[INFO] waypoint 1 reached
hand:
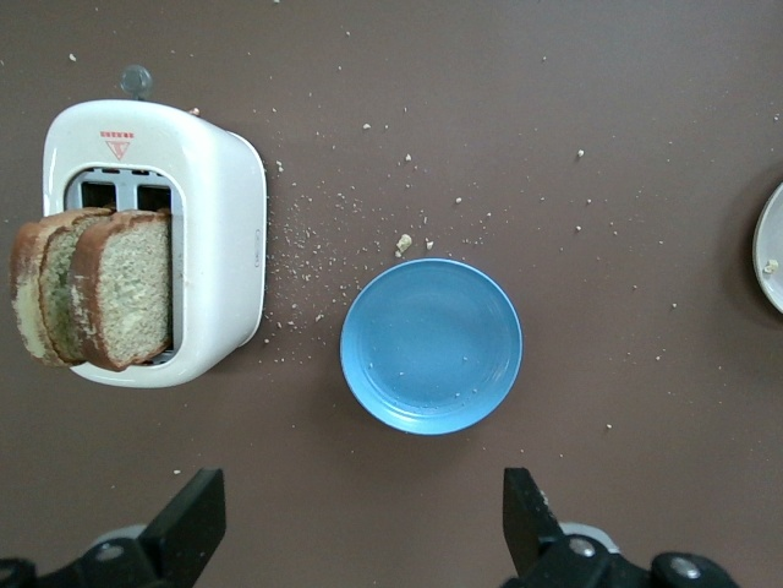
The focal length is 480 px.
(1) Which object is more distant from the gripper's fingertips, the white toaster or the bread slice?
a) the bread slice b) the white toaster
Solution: b)
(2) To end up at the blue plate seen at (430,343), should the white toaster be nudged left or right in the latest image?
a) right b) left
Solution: a)
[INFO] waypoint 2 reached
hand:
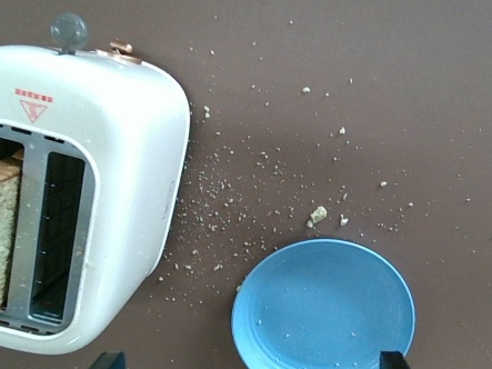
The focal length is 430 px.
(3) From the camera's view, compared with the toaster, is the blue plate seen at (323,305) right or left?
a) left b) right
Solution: b)
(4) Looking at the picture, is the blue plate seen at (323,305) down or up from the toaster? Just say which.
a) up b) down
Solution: b)
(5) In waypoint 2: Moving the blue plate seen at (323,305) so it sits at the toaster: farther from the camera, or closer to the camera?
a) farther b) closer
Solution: b)
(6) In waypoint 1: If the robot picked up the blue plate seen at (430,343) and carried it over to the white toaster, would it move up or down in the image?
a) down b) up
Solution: b)
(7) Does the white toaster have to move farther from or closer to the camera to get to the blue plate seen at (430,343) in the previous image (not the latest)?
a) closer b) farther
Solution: b)
